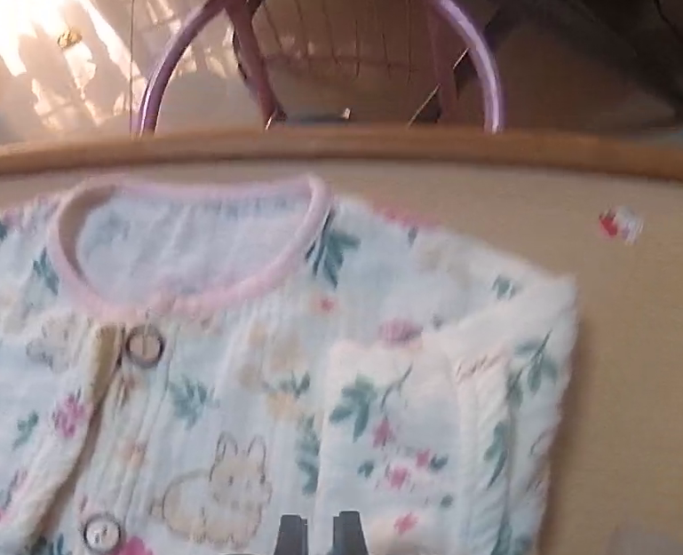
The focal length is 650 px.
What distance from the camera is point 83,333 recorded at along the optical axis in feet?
0.846

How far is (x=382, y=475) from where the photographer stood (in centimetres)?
20.8

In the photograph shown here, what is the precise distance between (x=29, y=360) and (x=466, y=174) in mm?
207

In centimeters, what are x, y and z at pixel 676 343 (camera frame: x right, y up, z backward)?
(13.0, -2.2, -23.2)

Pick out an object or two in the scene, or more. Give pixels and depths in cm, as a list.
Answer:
- round-backed chair (329, 43): 78.0 cm

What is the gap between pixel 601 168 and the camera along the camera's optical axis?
27.6 centimetres

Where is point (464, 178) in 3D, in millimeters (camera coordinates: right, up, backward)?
(54, 44, -286)

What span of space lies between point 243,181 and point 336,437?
0.138m

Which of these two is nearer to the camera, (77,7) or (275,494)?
(275,494)

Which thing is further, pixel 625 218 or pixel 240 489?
pixel 625 218

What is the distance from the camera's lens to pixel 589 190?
0.901 ft

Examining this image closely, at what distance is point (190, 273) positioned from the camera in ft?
0.910

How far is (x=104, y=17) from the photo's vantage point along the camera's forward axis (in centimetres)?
127.6

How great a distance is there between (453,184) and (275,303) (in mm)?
94

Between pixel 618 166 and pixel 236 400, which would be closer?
pixel 236 400

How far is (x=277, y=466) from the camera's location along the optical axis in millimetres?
223

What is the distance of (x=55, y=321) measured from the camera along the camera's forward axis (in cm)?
26.8

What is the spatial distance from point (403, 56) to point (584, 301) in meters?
0.562
